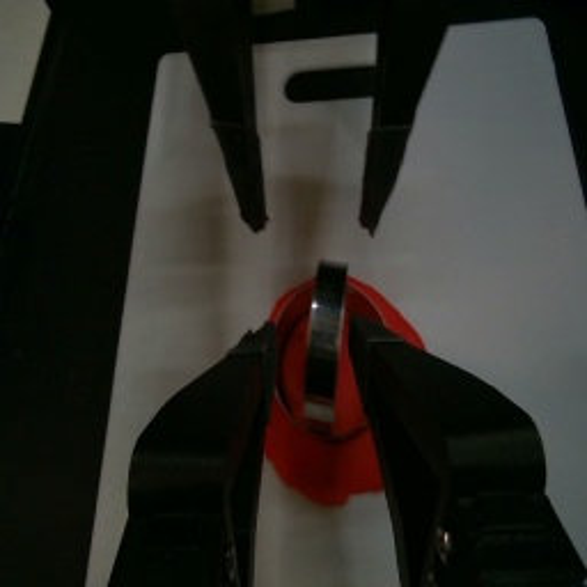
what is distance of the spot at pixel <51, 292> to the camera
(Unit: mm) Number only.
229

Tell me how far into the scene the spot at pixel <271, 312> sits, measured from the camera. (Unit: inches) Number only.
8.0

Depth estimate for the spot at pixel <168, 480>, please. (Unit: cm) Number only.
7.0

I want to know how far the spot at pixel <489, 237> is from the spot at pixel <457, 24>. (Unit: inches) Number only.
5.4

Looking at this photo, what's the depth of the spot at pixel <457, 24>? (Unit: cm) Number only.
26.2

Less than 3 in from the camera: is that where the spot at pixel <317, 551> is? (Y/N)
N

